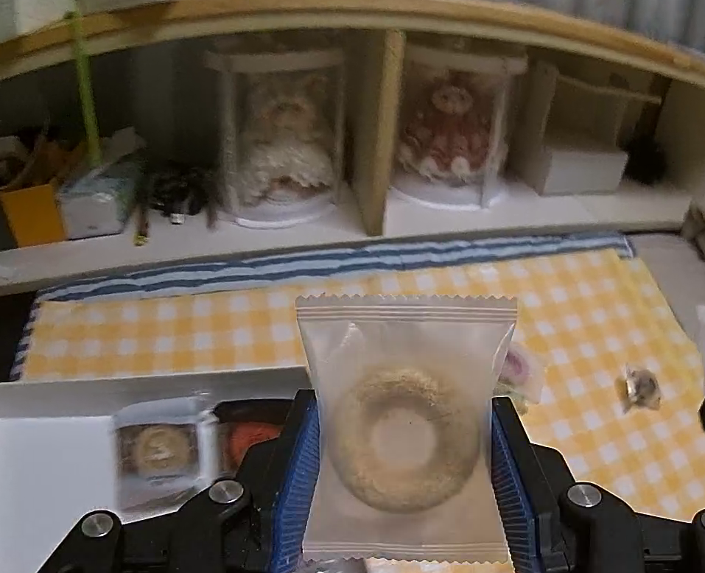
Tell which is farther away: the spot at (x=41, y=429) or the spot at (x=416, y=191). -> spot at (x=416, y=191)
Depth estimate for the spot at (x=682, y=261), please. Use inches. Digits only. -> 23.0
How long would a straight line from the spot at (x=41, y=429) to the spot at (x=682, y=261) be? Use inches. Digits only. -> 33.3
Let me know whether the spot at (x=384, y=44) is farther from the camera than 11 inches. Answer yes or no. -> yes
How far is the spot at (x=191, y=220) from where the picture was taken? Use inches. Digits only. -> 22.0
